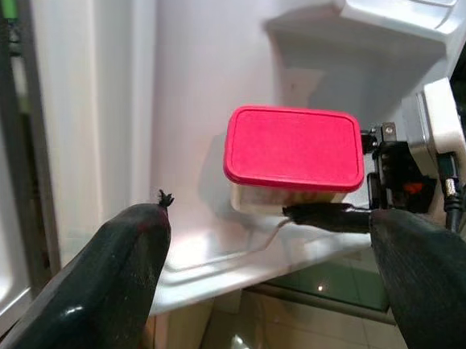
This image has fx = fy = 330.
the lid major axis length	3.7 inches
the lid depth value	9.0 inches
